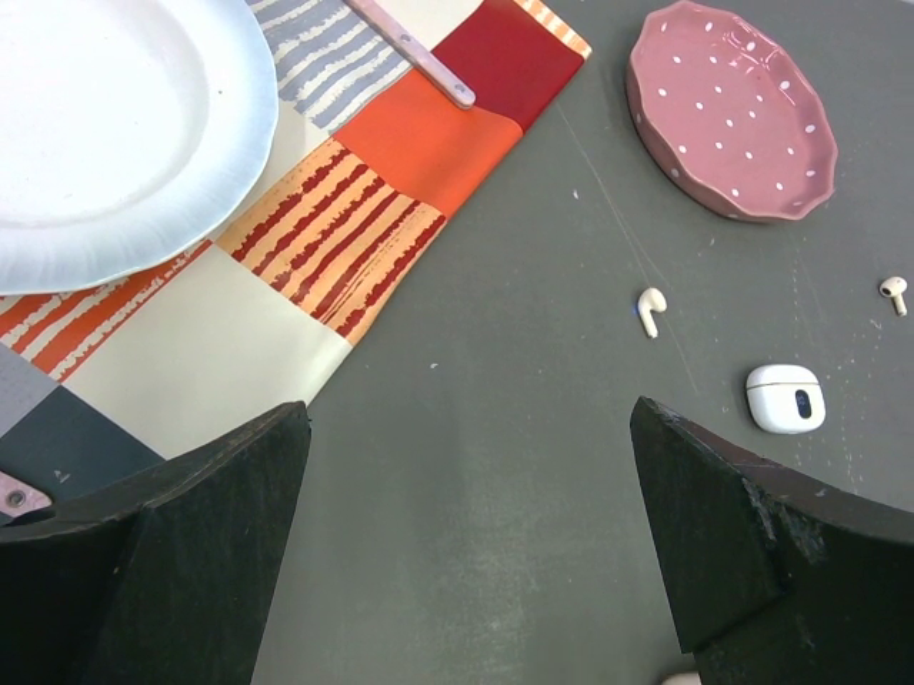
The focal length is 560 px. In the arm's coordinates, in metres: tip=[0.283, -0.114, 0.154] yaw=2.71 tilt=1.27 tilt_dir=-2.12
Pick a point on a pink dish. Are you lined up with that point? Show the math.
Pink dish: at (731, 122)
Spot straight below the gripper: (370, 482)
Error right in the picture ~ 0.262 m
Error up in the picture ~ 0.289 m
Picture right, in the arm's axes = (cos(yaw), sin(yaw)) = (cos(2.71), sin(2.71)) = (-0.908, 0.418)
Picture up, in the arm's axes = (-sin(yaw), cos(yaw)) = (-0.418, -0.908)
Move = error right * picture right + error up * picture up = 0.262 * (-0.908, 0.418) + 0.289 * (-0.418, -0.908) = (-0.359, -0.153) m
Target = tip + move = (0.283, -0.114) + (-0.359, -0.153) = (-0.076, -0.267) m
Length of the move = sqrt((-0.359)**2 + (-0.153)**2) = 0.390 m
Lined up (within 0.02 m)? 0.390 >= 0.02, so no
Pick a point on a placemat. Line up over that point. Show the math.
Placemat: at (186, 348)
Spot straight below the gripper: (370, 482)
Error right in the picture ~ -0.091 m
Error up in the picture ~ 0.055 m
Picture right, in the arm's axes = (cos(yaw), sin(yaw)) = (cos(2.71), sin(2.71)) = (-0.908, 0.418)
Picture up, in the arm's axes = (-sin(yaw), cos(yaw)) = (-0.418, -0.908)
Move = error right * picture right + error up * picture up = -0.091 * (-0.908, 0.418) + 0.055 * (-0.418, -0.908) = (0.060, -0.088) m
Target = tip + move = (0.283, -0.114) + (0.060, -0.088) = (0.343, -0.202) m
Length of the move = sqrt(0.060**2 + (-0.088)**2) = 0.107 m
Lined up before the move (within 0.02 m)? 0.107 >= 0.02, so no
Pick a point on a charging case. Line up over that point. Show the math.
Charging case: at (786, 391)
Spot straight below the gripper: (370, 482)
Error right in the picture ~ 0.256 m
Error up in the picture ~ 0.066 m
Picture right, in the arm's axes = (cos(yaw), sin(yaw)) = (cos(2.71), sin(2.71)) = (-0.908, 0.418)
Picture up, in the arm's axes = (-sin(yaw), cos(yaw)) = (-0.418, -0.908)
Move = error right * picture right + error up * picture up = 0.256 * (-0.908, 0.418) + 0.066 * (-0.418, -0.908) = (-0.260, 0.047) m
Target = tip + move = (0.283, -0.114) + (-0.260, 0.047) = (0.023, -0.067) m
Length of the move = sqrt((-0.260)**2 + 0.047**2) = 0.264 m
Lined up before the move (within 0.02 m)? 0.264 >= 0.02, so no
